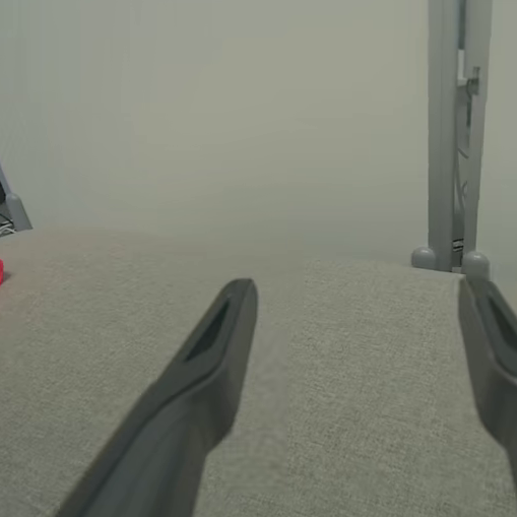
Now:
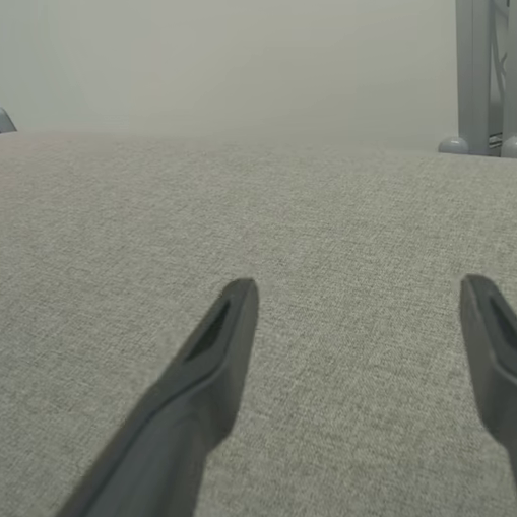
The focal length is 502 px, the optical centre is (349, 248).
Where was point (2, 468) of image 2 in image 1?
hidden
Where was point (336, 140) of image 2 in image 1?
[326, 244]
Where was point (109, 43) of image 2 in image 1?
[133, 150]
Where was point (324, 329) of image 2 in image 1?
[350, 393]
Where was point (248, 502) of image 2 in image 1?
[315, 493]
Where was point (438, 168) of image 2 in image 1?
[418, 282]
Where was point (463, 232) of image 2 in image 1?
[438, 331]
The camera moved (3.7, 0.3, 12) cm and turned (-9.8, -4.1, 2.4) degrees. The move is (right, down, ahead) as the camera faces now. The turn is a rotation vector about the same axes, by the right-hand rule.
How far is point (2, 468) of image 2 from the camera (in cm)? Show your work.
Match in image 1: hidden, so can't triangulate
Depth by eye ≈ 17.2 cm
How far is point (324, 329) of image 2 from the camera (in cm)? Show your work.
Match in image 1: (350, 393)
Lens distortion: small
Corrected for the turn = (350, 393) rotated by (9.8, 4.1, -2.4) degrees = (390, 303)
Parallax in x = 390 - 324 = 66 px
Pixels from centre = 390 - 349 = 41 px
Depth = (focal length * move right - pixels from centre * move ahead) / parallax = (502 * 3.7 - 41 * 12) / 66 = (1857.4 - 492) / 66 = 1365.4 / 66 = 20.7 cm
